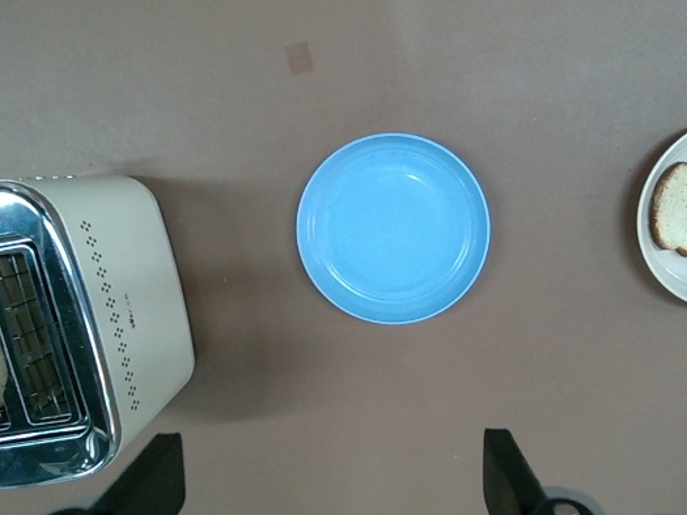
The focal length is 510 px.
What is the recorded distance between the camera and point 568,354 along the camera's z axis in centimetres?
54.9

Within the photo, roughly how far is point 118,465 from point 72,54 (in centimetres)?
47.9

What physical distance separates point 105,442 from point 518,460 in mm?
395

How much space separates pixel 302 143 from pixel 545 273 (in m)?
0.29

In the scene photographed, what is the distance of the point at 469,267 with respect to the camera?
1.726ft

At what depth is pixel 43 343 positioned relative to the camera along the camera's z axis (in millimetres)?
431

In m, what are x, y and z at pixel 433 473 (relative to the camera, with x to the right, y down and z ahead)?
(0.106, 0.254, 0.593)

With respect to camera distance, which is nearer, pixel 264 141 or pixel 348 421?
pixel 264 141

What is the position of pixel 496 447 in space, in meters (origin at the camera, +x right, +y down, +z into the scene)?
(0.041, 0.051, 0.134)

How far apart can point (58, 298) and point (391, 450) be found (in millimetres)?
389

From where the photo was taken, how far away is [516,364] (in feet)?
1.83

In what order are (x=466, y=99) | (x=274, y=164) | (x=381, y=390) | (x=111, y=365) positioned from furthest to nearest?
(x=381, y=390) > (x=274, y=164) > (x=466, y=99) > (x=111, y=365)

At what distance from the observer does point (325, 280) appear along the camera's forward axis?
547mm

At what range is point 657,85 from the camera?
19.22 inches

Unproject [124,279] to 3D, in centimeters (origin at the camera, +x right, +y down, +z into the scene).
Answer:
(-19.2, 1.9, 45.6)

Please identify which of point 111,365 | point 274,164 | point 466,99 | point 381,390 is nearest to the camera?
point 111,365

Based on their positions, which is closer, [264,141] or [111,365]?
[111,365]

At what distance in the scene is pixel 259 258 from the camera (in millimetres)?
565

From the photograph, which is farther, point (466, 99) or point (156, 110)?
point (156, 110)

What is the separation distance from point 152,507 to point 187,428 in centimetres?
52.1

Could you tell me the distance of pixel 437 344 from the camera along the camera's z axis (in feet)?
1.84

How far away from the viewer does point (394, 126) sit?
1.716ft

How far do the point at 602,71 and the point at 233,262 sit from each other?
0.43 meters
